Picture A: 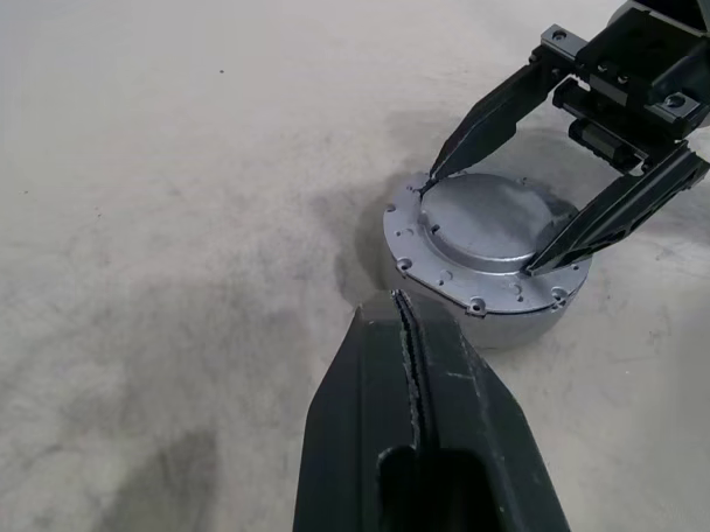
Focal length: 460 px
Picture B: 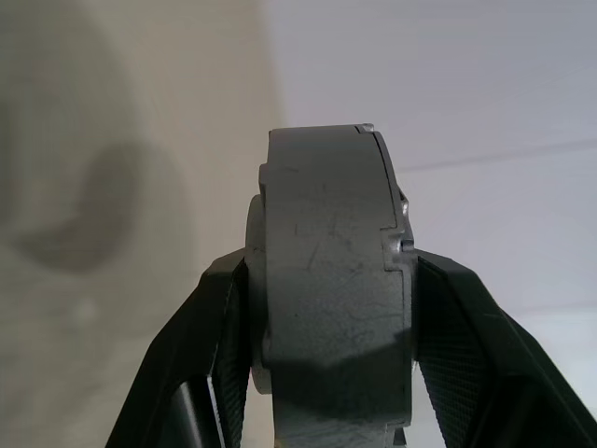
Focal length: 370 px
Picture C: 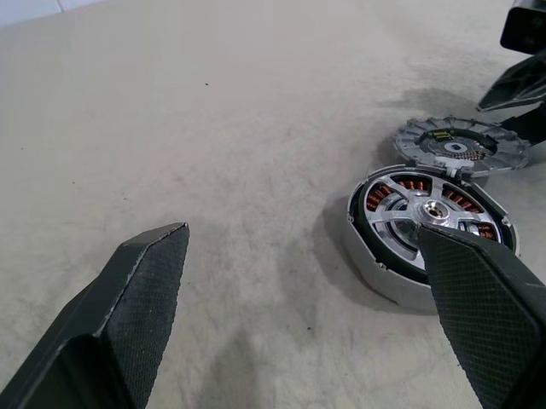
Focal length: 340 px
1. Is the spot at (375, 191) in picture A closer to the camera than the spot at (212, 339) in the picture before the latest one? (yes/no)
No.
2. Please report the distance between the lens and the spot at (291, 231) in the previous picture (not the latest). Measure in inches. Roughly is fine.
3 inches.
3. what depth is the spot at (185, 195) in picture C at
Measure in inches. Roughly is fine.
10 inches.
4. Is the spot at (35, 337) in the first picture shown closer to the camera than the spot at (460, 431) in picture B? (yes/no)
No.
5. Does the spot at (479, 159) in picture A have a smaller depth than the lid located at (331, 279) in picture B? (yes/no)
No.
